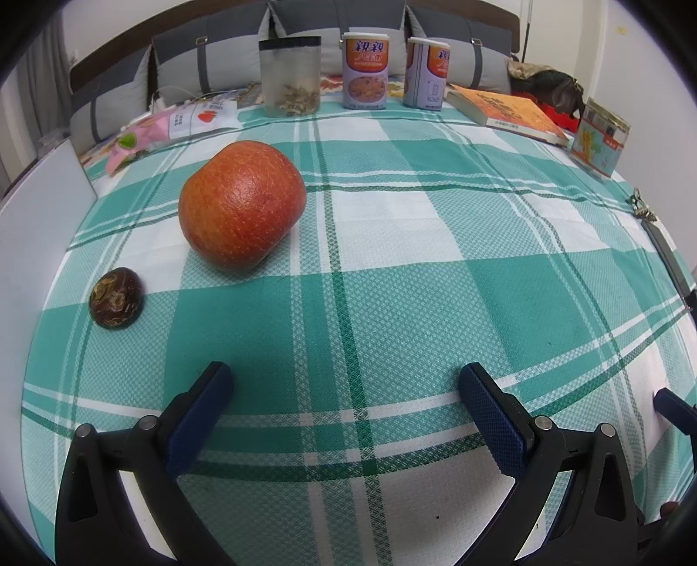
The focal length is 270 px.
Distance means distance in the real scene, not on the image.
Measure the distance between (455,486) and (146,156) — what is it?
0.47 m

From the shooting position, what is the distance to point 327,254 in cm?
15.0

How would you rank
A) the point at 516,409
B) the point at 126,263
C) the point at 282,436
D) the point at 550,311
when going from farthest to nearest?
the point at 126,263 → the point at 550,311 → the point at 282,436 → the point at 516,409

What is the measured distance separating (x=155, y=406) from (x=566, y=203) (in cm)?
36.5

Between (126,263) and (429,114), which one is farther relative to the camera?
(429,114)

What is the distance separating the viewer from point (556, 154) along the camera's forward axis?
28.3cm

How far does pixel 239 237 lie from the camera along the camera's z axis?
107mm

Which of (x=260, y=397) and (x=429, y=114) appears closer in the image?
(x=260, y=397)

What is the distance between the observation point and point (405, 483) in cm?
8.2

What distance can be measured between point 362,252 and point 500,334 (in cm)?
8.8

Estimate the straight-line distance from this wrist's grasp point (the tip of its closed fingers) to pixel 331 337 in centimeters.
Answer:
1.7

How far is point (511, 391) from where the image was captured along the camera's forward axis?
0.10 meters

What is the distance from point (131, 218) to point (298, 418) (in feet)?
0.76

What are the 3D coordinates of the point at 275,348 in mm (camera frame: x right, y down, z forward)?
(-31, 27, 117)

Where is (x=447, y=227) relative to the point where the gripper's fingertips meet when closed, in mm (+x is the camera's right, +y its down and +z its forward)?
(68, -75, 34)

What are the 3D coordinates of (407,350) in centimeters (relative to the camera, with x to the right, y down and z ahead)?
(2.8, 2.8, 11.6)

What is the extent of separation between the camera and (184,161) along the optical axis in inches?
9.55

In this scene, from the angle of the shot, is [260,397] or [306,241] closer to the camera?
[260,397]

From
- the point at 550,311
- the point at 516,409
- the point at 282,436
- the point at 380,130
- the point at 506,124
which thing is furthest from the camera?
the point at 506,124

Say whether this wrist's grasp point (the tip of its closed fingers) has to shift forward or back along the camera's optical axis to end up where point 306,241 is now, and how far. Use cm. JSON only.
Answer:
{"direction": "forward", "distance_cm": 2.6}

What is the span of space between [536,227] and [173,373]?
26.0 centimetres

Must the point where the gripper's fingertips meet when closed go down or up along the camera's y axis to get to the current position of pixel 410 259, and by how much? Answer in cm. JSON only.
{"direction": "up", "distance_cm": 5.1}

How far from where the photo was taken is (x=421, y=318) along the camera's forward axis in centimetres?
12.7

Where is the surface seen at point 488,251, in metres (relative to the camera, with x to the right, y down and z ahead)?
(0.091, -0.023, 0.153)

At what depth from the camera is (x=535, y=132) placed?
0.30 metres

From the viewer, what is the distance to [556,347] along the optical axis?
11.2cm

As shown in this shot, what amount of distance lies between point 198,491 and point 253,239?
113mm
